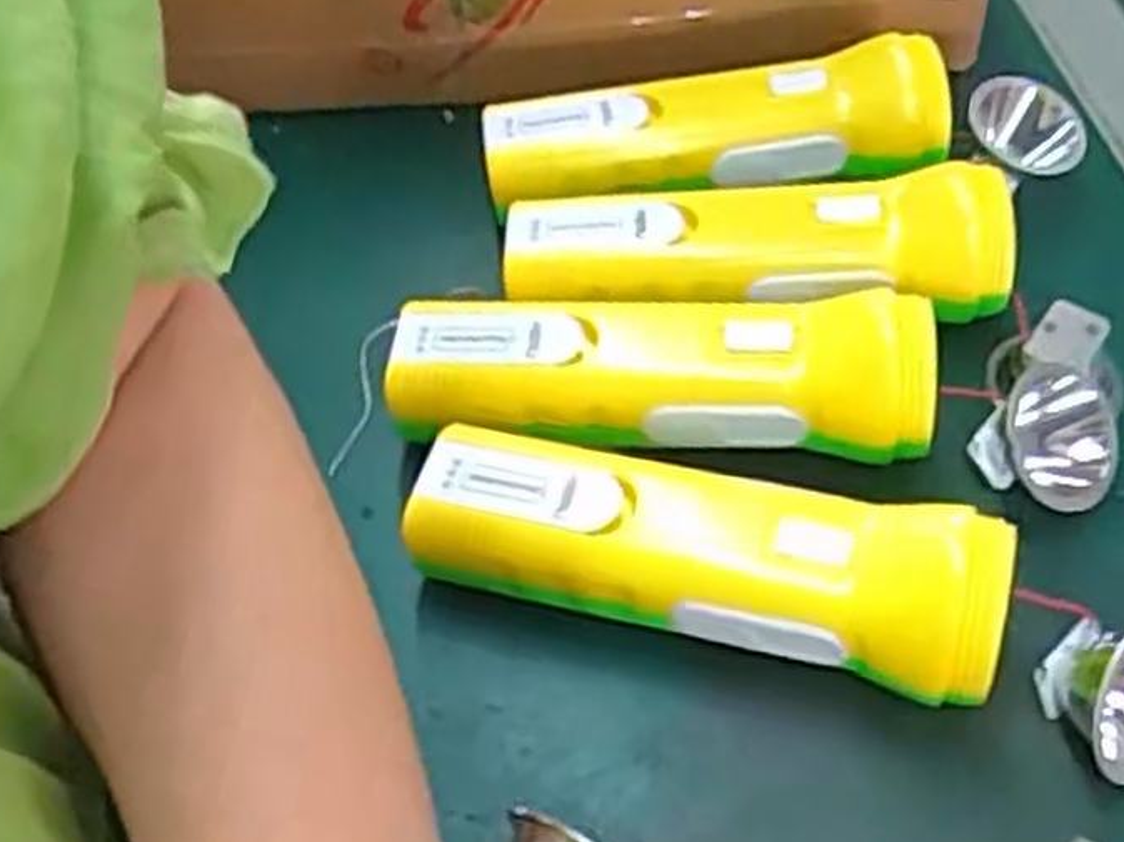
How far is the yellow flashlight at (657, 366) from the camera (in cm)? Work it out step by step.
Endpoints: (381, 380), (938, 380)
True span ≈ 17.4 cm
Span in pixels = 938 − 381 = 557 px
Focal length ≈ 1310 px
Depth = focal length × true span ÷ span in pixels = 1310 × 17.4 ÷ 557 = 40.9 cm
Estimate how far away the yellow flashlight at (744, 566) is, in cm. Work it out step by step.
Endpoints: (400, 517), (1009, 615)
True span ≈ 17.4 cm
Span in pixels = √((1009 − 400)² + (615 − 517)²) = 617 px
Depth = focal length × true span ÷ span in pixels = 1310 × 17.4 ÷ 617 = 36.9 cm
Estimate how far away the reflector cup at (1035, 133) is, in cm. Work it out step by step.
Endpoints: (967, 125), (1087, 125)
True span ≈ 4.5 cm
Span in pixels = 1087 − 967 = 120 px
Depth = focal length × true span ÷ span in pixels = 1310 × 4.5 ÷ 120 = 49.1 cm
